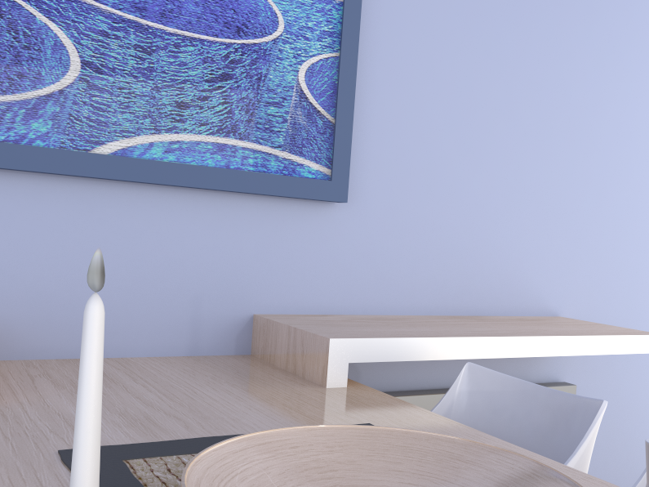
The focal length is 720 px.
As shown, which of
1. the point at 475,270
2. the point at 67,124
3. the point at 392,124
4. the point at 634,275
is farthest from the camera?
the point at 634,275

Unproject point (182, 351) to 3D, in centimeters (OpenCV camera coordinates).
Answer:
(-40, 31, 206)

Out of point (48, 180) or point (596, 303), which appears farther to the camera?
point (596, 303)

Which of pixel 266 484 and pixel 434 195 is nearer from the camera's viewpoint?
pixel 266 484

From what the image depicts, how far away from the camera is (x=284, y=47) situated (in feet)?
6.86

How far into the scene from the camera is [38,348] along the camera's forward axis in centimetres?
187

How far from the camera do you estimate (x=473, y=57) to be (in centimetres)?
252

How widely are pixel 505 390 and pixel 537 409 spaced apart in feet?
0.33

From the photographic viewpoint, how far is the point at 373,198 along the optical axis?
7.69 feet

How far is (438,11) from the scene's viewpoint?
2438mm

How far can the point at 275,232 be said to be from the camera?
2.18m

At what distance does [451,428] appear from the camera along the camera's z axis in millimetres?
1451

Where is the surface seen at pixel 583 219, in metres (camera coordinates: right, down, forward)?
(1.02, -0.09, 2.83)

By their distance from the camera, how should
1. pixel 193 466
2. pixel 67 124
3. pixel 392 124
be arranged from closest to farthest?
pixel 193 466 → pixel 67 124 → pixel 392 124

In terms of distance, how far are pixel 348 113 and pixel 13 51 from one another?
929mm

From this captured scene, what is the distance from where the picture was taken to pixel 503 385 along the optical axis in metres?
1.78

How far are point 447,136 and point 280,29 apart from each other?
72 cm

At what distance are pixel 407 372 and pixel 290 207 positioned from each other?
712 millimetres

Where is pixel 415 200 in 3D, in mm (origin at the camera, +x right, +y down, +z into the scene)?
(307, -143, 2428)

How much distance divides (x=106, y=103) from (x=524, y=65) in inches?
60.0

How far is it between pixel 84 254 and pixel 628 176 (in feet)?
7.07

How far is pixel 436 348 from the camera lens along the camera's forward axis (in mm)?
1918

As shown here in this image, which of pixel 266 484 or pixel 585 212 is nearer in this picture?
pixel 266 484
